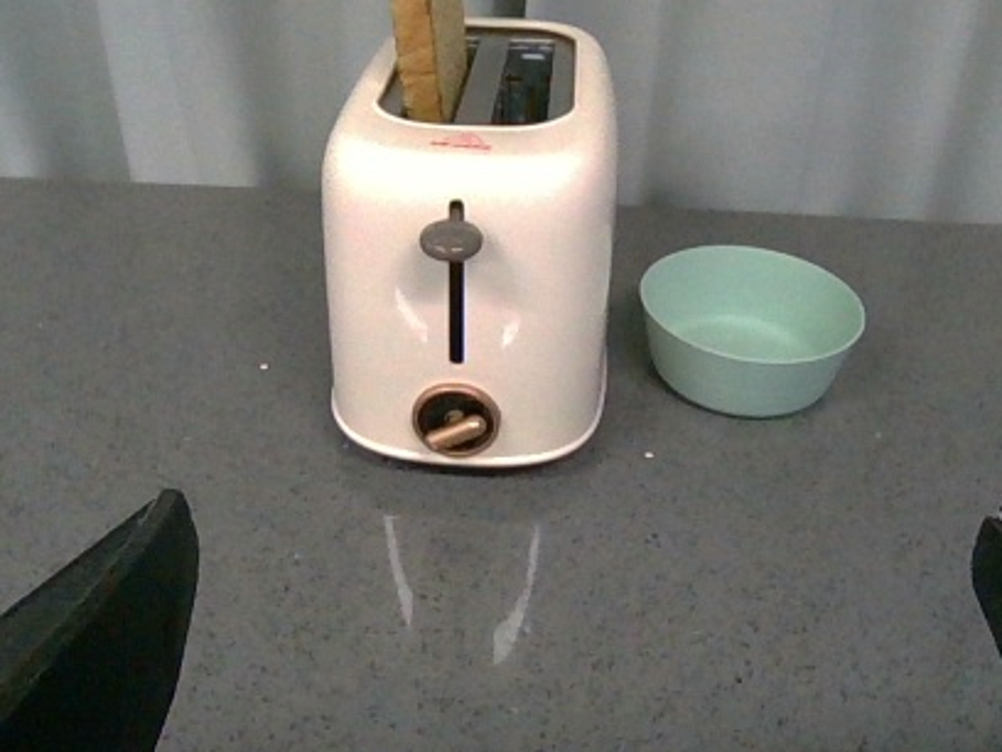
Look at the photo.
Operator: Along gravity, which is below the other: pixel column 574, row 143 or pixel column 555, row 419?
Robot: pixel column 555, row 419
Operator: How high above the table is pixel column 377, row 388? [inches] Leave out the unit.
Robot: 2.2
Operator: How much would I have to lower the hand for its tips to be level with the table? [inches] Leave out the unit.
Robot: 9.5
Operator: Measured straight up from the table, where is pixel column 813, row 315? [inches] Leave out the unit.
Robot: 1.0
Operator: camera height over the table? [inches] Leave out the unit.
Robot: 12.3
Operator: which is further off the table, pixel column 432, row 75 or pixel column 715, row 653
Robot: pixel column 432, row 75
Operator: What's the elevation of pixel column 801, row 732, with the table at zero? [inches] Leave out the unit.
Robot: 0.0
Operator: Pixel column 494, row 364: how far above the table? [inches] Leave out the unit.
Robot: 2.9
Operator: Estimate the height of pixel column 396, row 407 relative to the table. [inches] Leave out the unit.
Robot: 1.9
